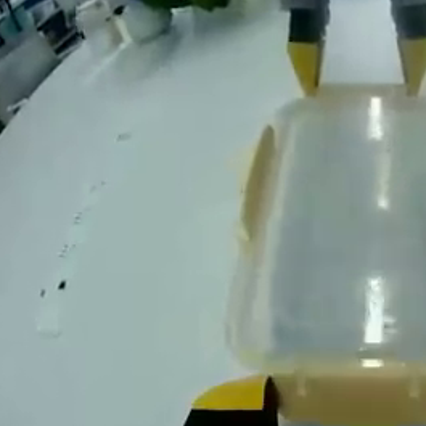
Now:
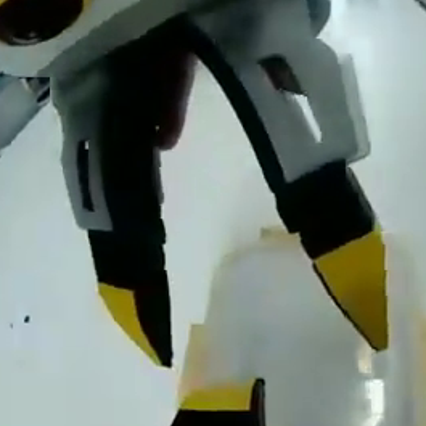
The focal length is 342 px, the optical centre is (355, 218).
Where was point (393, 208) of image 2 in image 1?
out of view
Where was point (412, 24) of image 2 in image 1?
out of view
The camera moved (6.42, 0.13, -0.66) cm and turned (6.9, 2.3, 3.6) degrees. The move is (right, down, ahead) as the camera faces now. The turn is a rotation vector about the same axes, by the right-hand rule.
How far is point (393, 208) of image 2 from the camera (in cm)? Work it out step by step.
Same point in image 1: out of view, so can't triangulate
Depth by eye ≈ 29.7 cm
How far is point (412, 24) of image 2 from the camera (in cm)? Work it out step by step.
Same point in image 1: out of view, so can't triangulate
Depth by eye ≈ 65.7 cm
